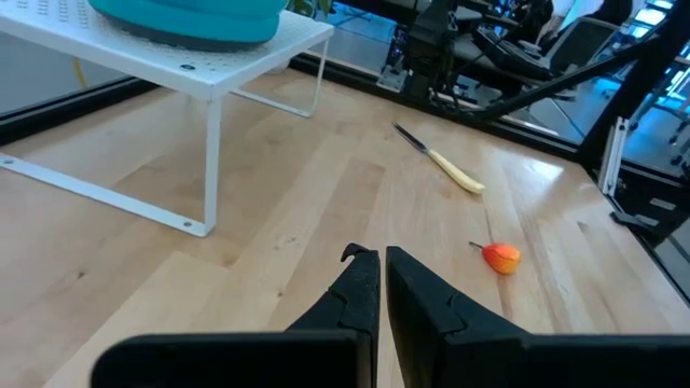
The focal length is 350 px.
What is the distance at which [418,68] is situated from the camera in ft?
2.296

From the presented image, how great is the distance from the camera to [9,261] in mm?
235

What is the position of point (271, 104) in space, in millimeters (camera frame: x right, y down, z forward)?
(-122, -149, 556)

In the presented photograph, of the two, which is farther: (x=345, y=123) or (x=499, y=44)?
(x=499, y=44)

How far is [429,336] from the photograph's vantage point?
6.5 centimetres

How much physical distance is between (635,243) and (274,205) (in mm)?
501

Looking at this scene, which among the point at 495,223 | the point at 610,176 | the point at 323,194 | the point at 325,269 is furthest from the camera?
the point at 610,176

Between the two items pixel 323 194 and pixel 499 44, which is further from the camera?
pixel 499 44

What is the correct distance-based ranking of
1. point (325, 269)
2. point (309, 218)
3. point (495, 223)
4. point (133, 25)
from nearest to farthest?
point (133, 25) → point (325, 269) → point (309, 218) → point (495, 223)

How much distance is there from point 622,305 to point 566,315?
8.6cm

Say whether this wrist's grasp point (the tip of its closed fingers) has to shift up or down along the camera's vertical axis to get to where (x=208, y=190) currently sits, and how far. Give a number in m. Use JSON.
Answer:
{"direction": "up", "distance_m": 0.025}

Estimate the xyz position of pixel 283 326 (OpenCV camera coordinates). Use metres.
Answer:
(-0.046, 0.092, 0.249)

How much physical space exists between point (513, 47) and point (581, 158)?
0.607m

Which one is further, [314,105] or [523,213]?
[314,105]

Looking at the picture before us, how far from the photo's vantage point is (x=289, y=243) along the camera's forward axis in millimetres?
317

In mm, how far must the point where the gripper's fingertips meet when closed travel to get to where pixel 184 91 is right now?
184

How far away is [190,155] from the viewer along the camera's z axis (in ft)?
1.272

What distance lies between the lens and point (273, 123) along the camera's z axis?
50.6 centimetres

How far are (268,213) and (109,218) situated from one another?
0.435 feet

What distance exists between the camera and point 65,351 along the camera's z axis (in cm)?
20.0

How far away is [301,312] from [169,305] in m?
0.091

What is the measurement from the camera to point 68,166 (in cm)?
32.5

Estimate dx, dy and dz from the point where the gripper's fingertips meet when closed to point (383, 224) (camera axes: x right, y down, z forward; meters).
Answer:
(0.028, 0.010, 0.266)

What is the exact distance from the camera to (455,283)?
0.328 metres

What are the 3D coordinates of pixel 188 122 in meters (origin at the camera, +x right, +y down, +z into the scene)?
(-0.205, -0.097, 0.446)

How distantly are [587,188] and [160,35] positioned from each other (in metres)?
0.668

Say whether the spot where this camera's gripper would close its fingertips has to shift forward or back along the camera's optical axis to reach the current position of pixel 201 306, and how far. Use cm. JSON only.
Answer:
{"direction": "forward", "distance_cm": 13.5}
